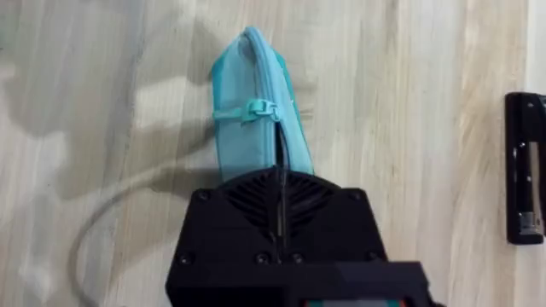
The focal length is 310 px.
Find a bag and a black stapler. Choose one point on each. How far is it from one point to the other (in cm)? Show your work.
Bag: at (249, 136), depth ≈ 25.1 cm
Black stapler: at (525, 166), depth ≈ 36.9 cm
Offset across the image ≈ 31.7 cm
Depth offset = 36.9 - 25.1 = 11.8 cm
Distance = √(offset across the image² + depth offset²) = √(31.7² + 11.8²) = 33.8 cm
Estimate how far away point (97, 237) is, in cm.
29.6
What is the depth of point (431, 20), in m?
0.376
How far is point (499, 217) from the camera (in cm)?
37.9
